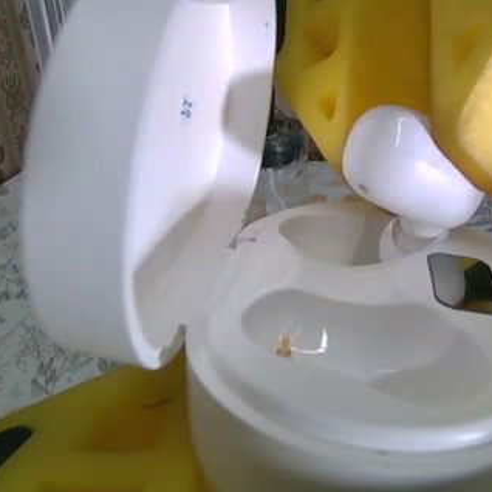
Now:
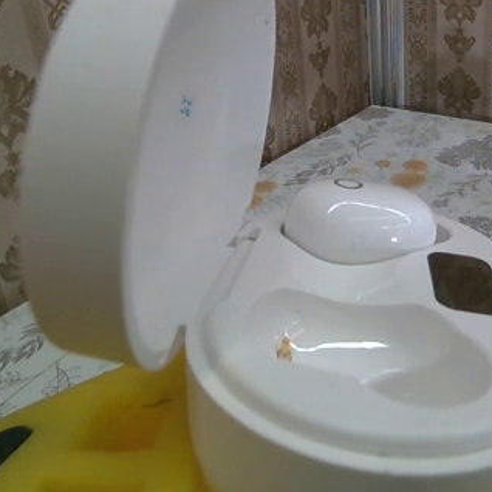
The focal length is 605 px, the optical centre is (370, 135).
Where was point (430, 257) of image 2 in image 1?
on the gripper
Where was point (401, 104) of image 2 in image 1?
hidden
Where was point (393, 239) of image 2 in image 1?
moved
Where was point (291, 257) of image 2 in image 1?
on the gripper
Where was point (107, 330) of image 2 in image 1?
on the gripper
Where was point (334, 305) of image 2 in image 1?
on the gripper
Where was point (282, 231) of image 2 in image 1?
on the gripper
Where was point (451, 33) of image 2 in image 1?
hidden
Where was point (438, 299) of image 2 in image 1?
on the gripper
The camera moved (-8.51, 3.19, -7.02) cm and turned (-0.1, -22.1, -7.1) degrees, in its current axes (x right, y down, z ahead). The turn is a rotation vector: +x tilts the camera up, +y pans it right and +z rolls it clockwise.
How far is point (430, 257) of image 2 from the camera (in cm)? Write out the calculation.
Same point in image 1: it moves with the camera, so can't triangulate
Depth by eye ≈ 7.7 cm
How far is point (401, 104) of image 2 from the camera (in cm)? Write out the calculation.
Same point in image 1: hidden, so can't triangulate
Depth by eye ≈ 95.8 cm
